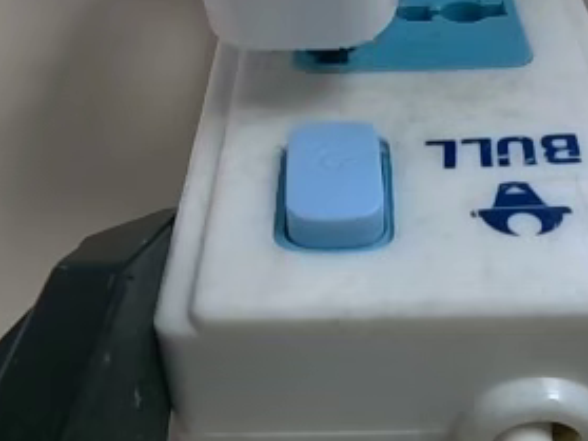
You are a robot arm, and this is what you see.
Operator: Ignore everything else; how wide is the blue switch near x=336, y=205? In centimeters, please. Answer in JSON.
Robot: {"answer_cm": 1.1}
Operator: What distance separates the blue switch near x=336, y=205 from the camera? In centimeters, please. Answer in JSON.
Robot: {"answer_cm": 9.0}
